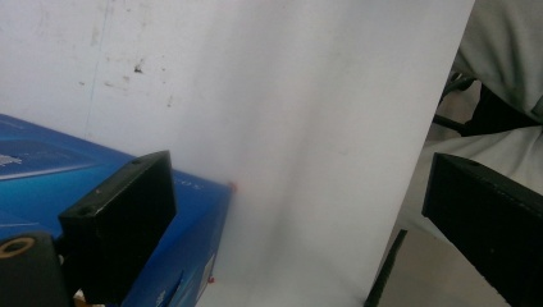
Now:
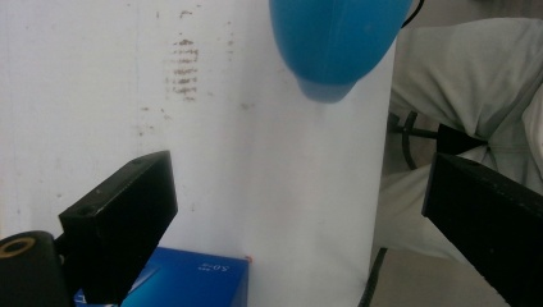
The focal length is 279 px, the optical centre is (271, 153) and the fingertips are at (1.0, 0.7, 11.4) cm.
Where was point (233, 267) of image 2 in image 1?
[210, 190]
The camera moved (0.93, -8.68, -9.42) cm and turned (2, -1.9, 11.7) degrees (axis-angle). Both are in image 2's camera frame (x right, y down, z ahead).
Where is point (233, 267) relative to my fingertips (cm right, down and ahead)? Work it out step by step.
In image 1: (210, 190)
Lens distortion: small
Corrected for the turn = (210, 190) rotated by (-2, 1.9, -11.7) degrees = (229, 210)
Disparity in y = 210 - 267 = -57 px
Pixels from centre = 210 - 153 = 57 px
Depth = (focal length * move down - pixels from centre * move ahead) / disparity = (279 * (-8.68) - 57 * (-9.42)) / (-57) = (-2421.72 - (-536.94)) / (-57) = -1884.78 / (-57) = 33.1 cm
Right of the camera = (x - centre x) * depth / focal length = (233 - 271) * 33.1 / 279 = -4.5 cm
Down from the camera = (y - centre y) * depth / focal length = (267 - 153) * 33.1 / 279 = 13.5 cm
From the fingertips = (right, down, depth) - fingertips = (-4.5, 13.5, 33.1) - (1.0, 0.7, 11.4) = (-5.5, 12.8, 21.7) cm
Is that point where the fingertips would close? no
